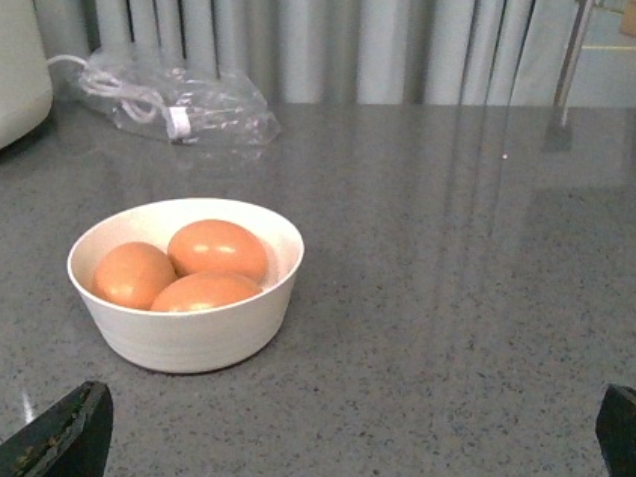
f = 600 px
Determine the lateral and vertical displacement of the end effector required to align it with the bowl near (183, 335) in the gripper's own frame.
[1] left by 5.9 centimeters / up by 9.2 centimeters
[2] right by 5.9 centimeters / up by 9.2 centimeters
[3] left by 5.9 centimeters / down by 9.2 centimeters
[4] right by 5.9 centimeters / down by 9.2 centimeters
3

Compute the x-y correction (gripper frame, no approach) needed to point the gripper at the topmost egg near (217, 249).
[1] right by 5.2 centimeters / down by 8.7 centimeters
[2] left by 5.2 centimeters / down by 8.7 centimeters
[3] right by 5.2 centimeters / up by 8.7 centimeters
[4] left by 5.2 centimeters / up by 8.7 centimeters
2

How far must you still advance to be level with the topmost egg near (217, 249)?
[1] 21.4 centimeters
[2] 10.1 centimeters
1

